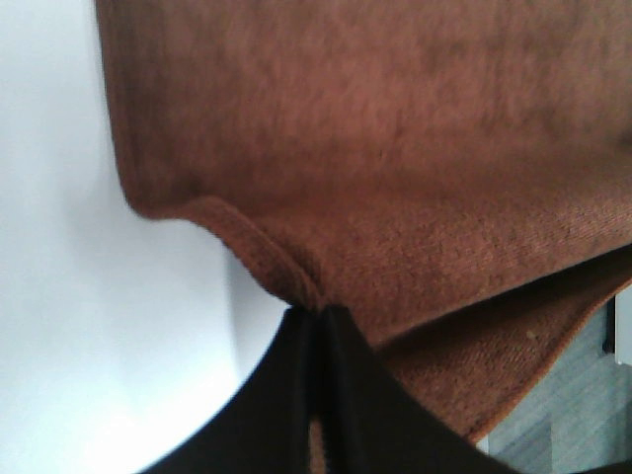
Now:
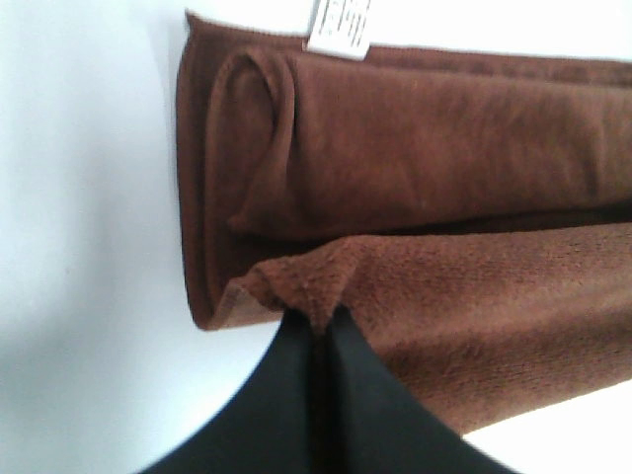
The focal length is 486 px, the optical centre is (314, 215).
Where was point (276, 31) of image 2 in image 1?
out of view
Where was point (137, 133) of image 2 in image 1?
out of view
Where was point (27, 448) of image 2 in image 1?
out of view
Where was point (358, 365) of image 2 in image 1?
on the gripper
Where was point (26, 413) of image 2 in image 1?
out of view
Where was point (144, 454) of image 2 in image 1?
out of view
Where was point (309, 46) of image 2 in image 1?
out of view
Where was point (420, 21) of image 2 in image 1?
out of view
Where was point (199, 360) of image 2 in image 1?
out of view
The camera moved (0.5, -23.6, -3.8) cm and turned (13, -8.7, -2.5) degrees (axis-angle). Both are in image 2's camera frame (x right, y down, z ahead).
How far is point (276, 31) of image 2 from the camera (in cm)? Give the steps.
In image 1: out of view, so can't triangulate
Estimated depth ≈ 21.0 cm
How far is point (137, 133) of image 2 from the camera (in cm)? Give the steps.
In image 1: out of view, so can't triangulate
Estimated depth ≈ 18.4 cm
